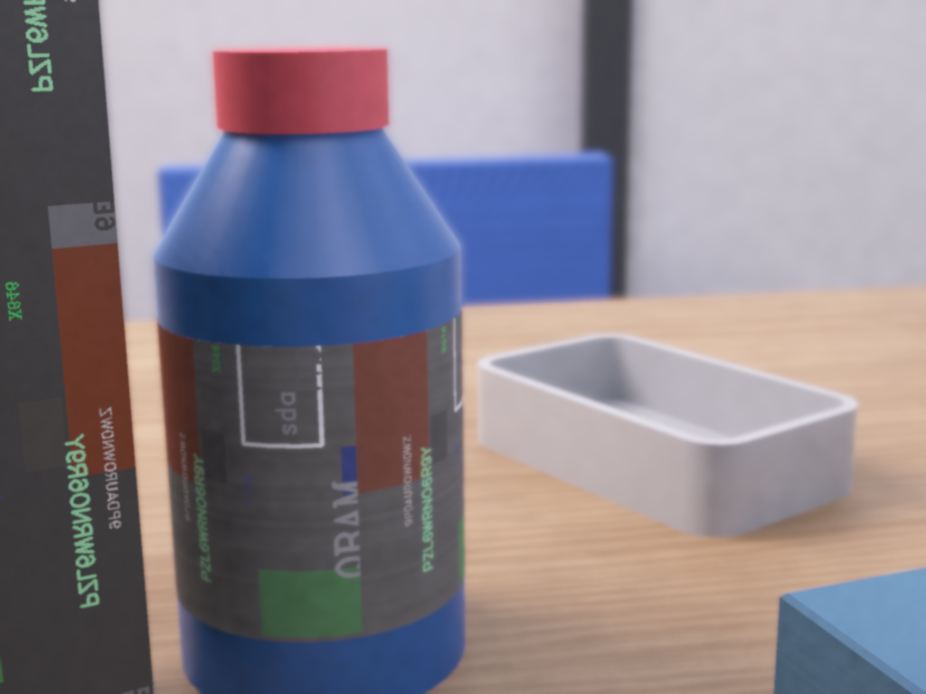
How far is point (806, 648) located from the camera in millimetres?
174

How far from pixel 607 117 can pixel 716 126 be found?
25.2 centimetres

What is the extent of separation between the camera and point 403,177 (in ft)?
0.71

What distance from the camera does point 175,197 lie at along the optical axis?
187.0cm

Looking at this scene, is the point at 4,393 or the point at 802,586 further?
the point at 802,586

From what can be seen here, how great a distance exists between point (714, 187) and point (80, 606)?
2604mm

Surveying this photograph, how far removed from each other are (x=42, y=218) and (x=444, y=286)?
7.7 centimetres

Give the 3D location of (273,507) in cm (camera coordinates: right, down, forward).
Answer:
(-3.1, 2.7, 20.9)

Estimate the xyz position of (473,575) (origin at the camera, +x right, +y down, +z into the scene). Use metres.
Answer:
(0.002, 0.050, 0.275)

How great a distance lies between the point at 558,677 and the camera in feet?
0.76

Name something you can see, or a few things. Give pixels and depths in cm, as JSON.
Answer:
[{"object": "bottle", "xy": [312, 391], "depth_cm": 20.4}]

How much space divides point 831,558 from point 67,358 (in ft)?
0.61

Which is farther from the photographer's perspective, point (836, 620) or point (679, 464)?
point (679, 464)

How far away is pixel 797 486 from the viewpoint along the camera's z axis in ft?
1.00

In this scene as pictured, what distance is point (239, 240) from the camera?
7.98 inches

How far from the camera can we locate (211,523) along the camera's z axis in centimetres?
21.5

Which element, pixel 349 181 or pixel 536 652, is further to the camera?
pixel 536 652

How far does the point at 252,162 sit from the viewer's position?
0.679 ft
